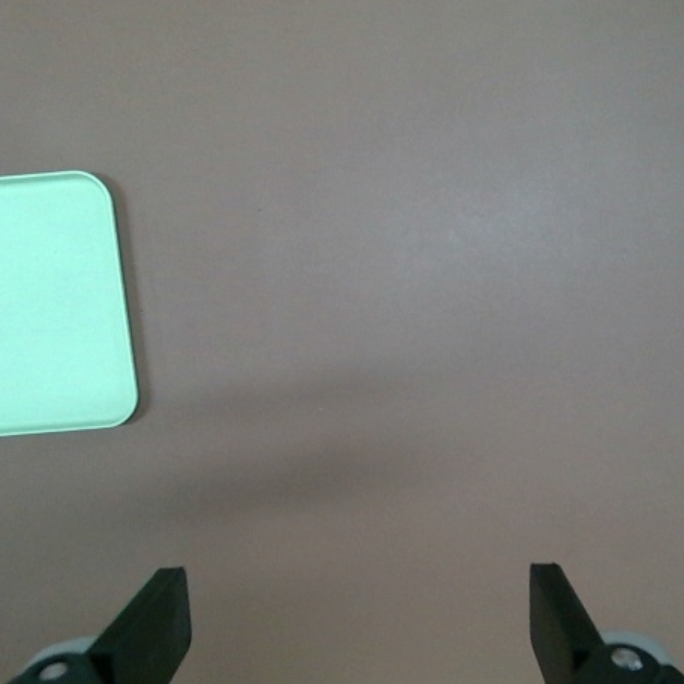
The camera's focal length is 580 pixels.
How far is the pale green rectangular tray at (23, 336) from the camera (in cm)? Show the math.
Real size ≈ 26.6 cm
Edges: (6, 177), (27, 432)
Size in pixels = √((27 − 6)² + (432 − 177)²) = 256 px
Distance from the camera = focal length × real size ÷ size in pixels = 580 × 26.6 ÷ 256 = 60.3 cm
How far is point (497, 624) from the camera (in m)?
0.65
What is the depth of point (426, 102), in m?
0.58
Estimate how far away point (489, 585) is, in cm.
64.3
